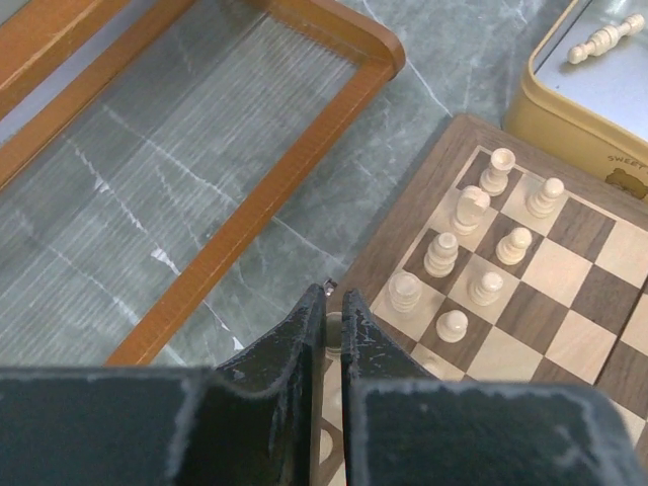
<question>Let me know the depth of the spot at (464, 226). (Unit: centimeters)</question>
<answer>about 24.7 centimeters</answer>
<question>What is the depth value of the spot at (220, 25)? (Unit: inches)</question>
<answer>about 14.2 inches</answer>
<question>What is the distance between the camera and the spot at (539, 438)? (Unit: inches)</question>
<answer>about 1.2 inches</answer>
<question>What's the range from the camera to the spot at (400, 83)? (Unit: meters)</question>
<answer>about 0.323 meters</answer>
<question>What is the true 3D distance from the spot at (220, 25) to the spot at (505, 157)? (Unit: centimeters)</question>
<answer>about 25.8 centimeters</answer>
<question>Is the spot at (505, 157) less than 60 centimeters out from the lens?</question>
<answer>yep</answer>
